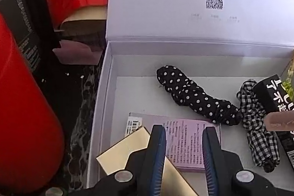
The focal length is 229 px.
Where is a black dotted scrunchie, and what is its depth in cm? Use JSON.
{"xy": [198, 97], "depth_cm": 22.9}
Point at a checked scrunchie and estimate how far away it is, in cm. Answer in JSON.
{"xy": [257, 130], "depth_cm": 21.3}
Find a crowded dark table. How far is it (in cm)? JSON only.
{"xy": [78, 97], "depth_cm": 24.4}
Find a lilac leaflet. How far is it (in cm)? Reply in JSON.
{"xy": [182, 138], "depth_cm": 20.6}
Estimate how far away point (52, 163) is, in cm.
17.0
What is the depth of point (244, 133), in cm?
23.0
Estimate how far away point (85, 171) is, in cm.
19.1
